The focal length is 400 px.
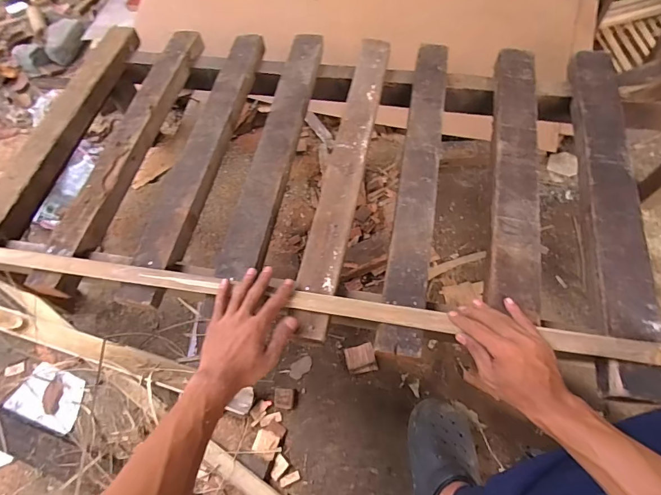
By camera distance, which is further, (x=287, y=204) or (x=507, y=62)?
(x=287, y=204)

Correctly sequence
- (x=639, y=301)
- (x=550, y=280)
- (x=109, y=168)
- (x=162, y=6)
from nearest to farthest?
(x=639, y=301) → (x=109, y=168) → (x=550, y=280) → (x=162, y=6)

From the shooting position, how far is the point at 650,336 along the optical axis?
50.3 centimetres

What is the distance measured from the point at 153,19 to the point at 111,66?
0.354 m

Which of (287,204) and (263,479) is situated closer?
(263,479)

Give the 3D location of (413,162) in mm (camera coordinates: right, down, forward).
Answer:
(135, -139, 652)

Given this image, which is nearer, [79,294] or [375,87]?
[375,87]

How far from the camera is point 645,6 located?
1117mm

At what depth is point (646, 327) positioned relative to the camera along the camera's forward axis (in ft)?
1.671

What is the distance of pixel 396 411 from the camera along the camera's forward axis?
79.9cm

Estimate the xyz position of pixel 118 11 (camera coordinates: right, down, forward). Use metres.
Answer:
(-0.744, -0.828, 1.360)

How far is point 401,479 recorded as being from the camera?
0.745 metres

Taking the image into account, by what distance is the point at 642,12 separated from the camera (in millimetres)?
1123

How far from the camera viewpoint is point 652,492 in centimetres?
33.4

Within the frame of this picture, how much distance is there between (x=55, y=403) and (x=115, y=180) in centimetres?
49.9

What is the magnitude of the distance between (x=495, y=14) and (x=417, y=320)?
0.974 m

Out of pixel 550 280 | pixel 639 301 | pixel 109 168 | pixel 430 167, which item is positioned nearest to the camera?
pixel 639 301

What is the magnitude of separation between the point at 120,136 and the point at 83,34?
914 mm

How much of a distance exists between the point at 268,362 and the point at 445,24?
1.070 metres

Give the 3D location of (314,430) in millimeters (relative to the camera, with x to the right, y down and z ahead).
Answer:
(-32, 362, 780)

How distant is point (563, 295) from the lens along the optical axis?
34.85 inches

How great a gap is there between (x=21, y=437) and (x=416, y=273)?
0.809 metres

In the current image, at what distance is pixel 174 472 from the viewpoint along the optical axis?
33.5 cm
